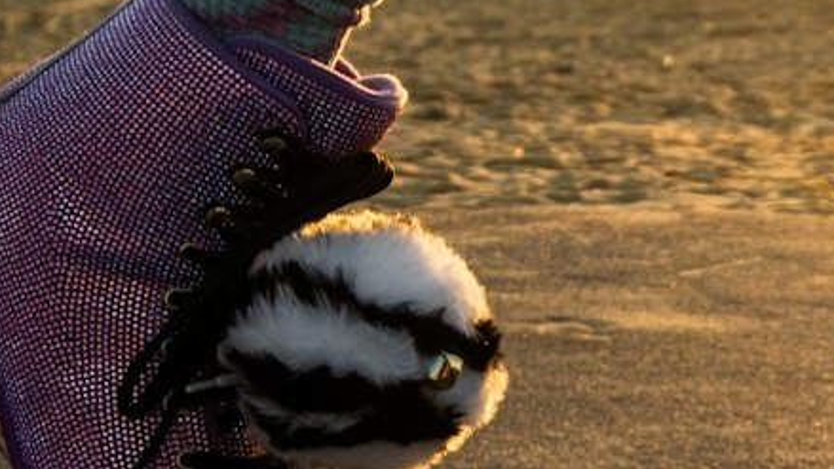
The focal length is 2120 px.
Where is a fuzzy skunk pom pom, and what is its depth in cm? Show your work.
Pixel: (363, 348)
Edges: (230, 323), (504, 371)
Apparent span = sqrt((504 - 230)^2 + (371 - 323)^2) = 278 px
Physical span ≈ 10.2 cm
Depth = focal length * physical span / apparent span = 2120 * 10.2 / 278 = 77.8 cm
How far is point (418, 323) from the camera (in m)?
0.788
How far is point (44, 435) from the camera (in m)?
0.802
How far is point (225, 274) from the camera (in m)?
0.791
